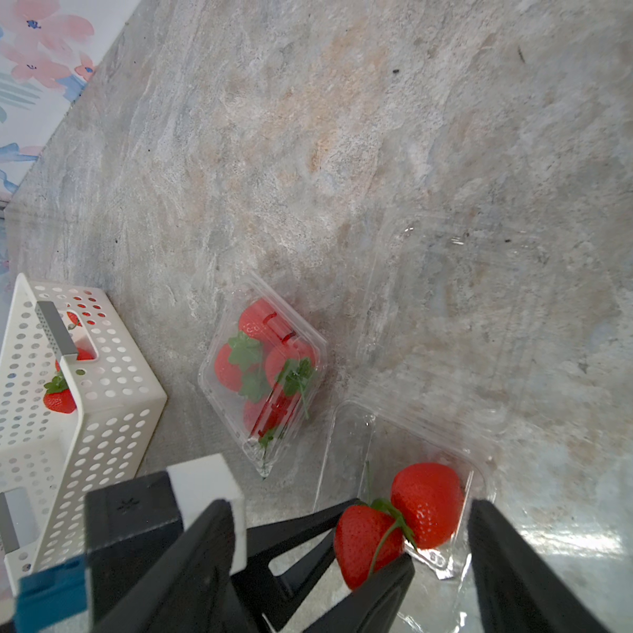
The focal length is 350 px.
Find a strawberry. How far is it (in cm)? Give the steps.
Pixel: (427, 493)
Edges: (404, 517), (460, 484)
Size in pixels = √((460 - 404)² + (517 - 484)²) = 65 px
Real size ≈ 3.6 cm
Distance = focal length · real size / size in pixels = 350 · 3.6 / 65 = 19.4 cm
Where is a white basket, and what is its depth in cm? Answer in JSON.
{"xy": [50, 456], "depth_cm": 52.0}
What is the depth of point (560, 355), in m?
0.186
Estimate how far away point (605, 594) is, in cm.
17.5
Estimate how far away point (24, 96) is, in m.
0.526
